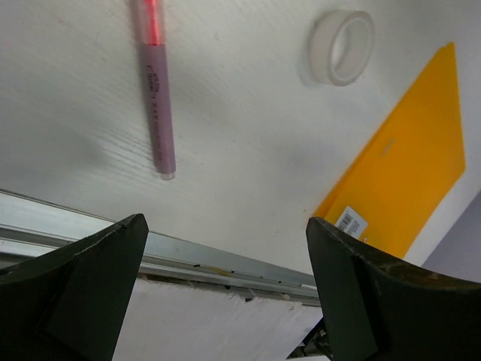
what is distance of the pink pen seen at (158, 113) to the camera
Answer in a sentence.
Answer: Its depth is about 169 mm.
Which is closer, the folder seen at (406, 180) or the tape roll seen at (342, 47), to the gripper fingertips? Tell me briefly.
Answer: The nearer one: the tape roll.
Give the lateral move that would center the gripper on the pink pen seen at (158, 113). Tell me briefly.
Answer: 39 mm left, roughly.
